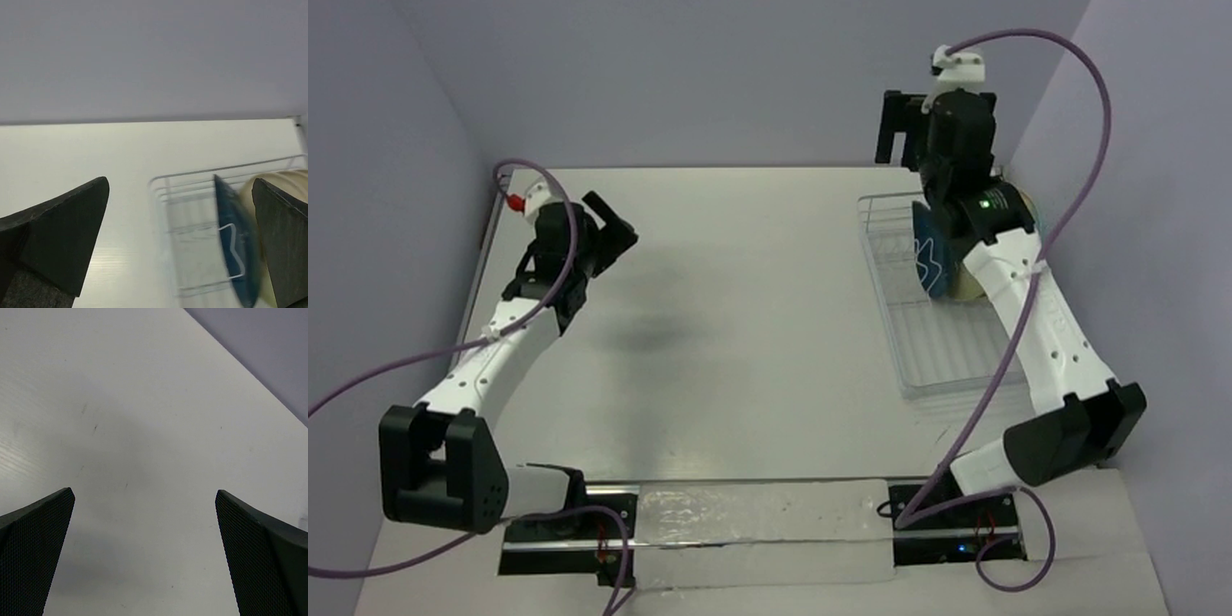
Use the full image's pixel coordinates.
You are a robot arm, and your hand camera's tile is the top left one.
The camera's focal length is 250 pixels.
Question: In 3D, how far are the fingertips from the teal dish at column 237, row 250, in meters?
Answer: Approx. 0.304 m

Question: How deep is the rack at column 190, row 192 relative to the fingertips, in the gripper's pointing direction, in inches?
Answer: Approx. 7.7 in

